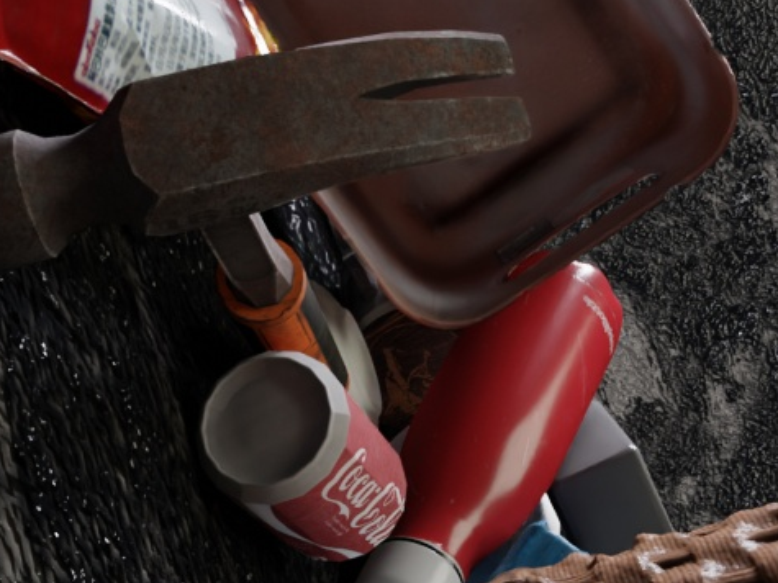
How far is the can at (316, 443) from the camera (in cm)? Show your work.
Edge pixels: (227, 372), (375, 548)
True span ~ 8.1 cm
Span in pixels = sqrt((375 - 227)**2 + (548 - 372)**2) = 230 px
Focal length ~ 1500 px
Distance = focal length * true span / span in pixels = 1500 * 8.1 / 230 = 52.8 cm
